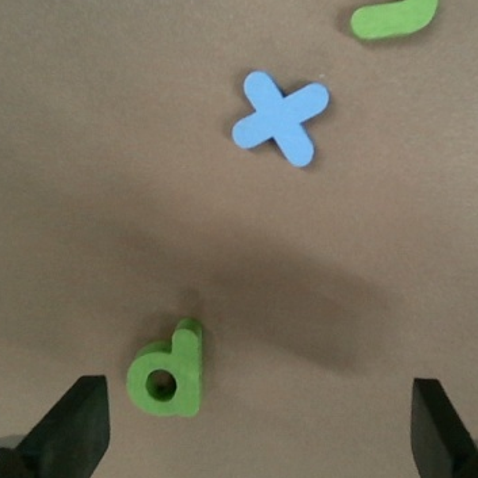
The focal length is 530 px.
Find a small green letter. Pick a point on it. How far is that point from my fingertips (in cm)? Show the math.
Where the fingertips would meet: pixel (259, 408), depth ≈ 16.4 cm
Small green letter: pixel (163, 379), depth ≈ 17.9 cm
Forward = object depth - fingertip depth = 17.9 - 16.4 = 1.5 cm
Right of the fingertips ≈ -3.4 cm
Down from the fingertips ≈ -0.4 cm
Total distance = √(forward² + right² + down²) = √(1.5² + (-3.4)² + (-0.4)²) = 3.7 cm
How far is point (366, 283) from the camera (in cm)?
16.9
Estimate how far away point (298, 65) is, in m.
0.153
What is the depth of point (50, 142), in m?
0.160
